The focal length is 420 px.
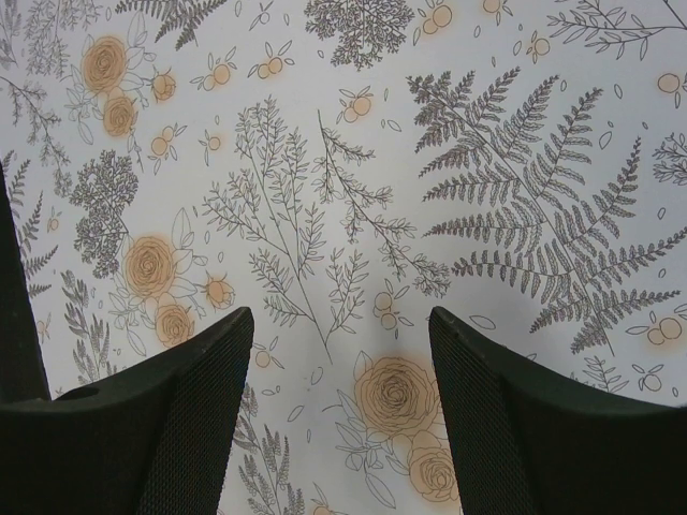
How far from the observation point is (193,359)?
0.095m

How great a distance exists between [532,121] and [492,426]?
162 millimetres

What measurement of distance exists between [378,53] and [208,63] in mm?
109

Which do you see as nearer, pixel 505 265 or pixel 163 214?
pixel 505 265

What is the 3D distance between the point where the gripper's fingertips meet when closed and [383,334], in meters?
0.073

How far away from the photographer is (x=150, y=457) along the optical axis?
0.072 meters

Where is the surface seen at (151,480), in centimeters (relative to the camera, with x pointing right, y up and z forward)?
(-3.4, -3.8, 7.3)

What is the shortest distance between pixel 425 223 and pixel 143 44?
225 millimetres

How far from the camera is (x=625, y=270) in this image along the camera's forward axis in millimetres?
184

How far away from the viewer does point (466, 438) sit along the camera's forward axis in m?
0.105

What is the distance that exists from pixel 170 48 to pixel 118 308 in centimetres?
17.2

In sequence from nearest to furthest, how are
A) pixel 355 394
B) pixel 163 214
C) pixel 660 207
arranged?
pixel 660 207, pixel 355 394, pixel 163 214

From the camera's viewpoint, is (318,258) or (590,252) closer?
(590,252)

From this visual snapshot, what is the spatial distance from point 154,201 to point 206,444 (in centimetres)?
20.6

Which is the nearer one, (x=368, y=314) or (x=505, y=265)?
(x=505, y=265)

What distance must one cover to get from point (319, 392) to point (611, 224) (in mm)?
163

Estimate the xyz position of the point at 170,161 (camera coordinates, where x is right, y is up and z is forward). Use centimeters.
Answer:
(-11.0, 6.4, 26.5)

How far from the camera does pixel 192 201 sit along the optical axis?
0.258 meters

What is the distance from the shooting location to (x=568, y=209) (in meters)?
0.192

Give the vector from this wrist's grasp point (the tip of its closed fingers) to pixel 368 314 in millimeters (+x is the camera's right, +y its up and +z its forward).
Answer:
(14, -8, 71)

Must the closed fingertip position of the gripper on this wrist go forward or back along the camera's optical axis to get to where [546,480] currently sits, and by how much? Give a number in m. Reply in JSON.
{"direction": "back", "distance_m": 0.086}

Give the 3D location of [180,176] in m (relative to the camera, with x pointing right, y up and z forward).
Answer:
(-0.102, 0.054, 0.262)

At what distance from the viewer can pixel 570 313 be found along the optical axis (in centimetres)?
19.0

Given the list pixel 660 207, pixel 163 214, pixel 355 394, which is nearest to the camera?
pixel 660 207

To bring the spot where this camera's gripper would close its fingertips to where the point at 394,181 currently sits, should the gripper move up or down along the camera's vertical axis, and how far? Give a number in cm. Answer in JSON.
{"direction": "up", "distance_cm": 6.1}

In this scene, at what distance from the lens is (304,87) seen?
238 mm

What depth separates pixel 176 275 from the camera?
260mm
